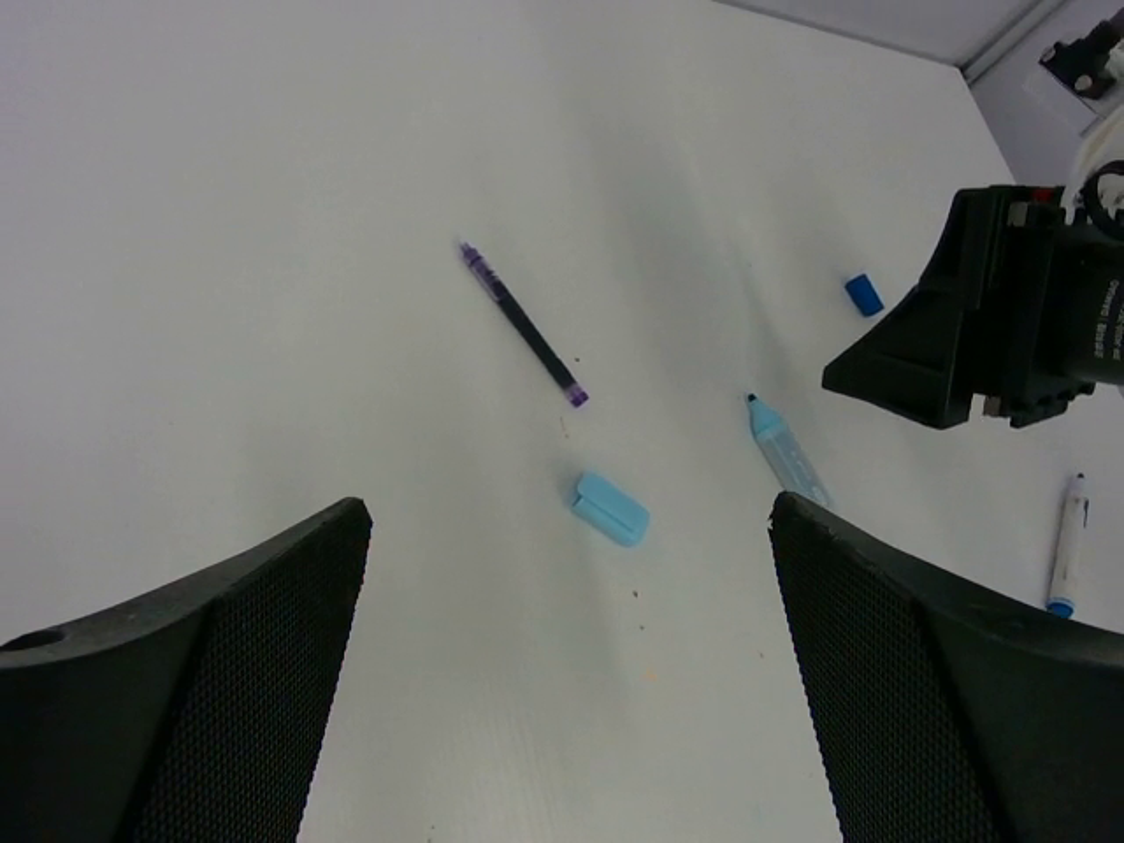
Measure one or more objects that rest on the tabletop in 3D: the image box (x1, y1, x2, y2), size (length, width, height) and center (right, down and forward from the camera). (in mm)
- light blue marker cap: [571, 472, 650, 546]; [44, 21, 16]; [23, 48, 365] mm

